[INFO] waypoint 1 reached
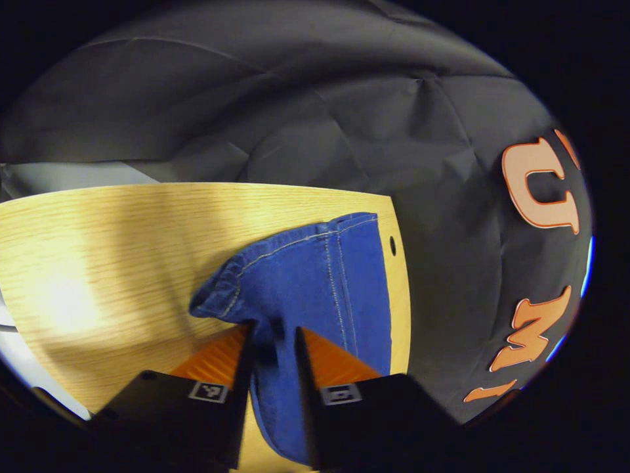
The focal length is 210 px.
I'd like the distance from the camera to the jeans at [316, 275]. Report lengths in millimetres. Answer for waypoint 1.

215

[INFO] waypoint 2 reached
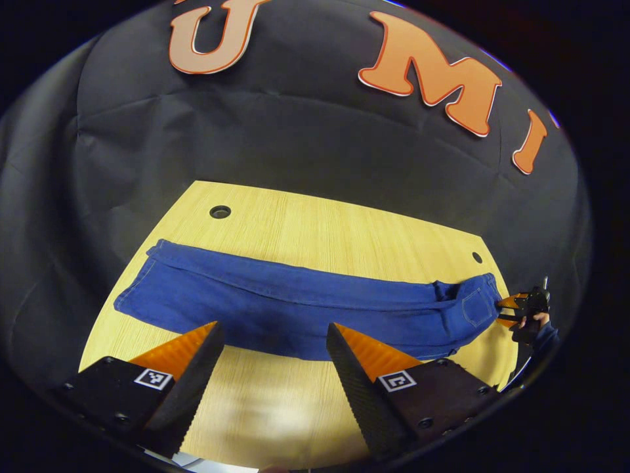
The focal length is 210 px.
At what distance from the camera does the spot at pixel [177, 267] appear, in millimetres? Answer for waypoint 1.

109

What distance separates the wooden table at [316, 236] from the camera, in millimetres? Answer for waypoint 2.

519

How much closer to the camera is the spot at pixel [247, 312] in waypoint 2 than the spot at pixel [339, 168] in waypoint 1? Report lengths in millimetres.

358

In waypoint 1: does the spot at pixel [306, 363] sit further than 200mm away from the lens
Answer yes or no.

No

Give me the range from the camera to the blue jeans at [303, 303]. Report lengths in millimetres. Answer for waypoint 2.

361

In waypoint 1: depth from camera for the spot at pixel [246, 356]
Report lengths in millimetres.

86

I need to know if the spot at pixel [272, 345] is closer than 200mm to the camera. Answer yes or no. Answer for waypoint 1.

Yes

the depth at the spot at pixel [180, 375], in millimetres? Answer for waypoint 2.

62

